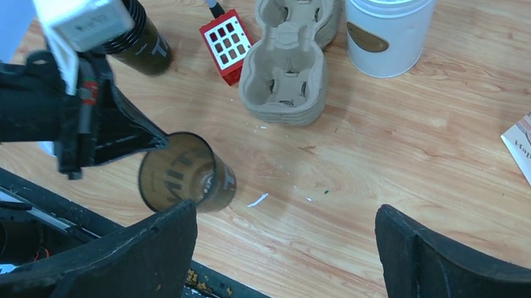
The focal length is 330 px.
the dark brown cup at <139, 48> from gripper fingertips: 42.0 cm
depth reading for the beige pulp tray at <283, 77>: 45.1 cm
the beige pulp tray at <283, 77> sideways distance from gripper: left by 1.4 cm
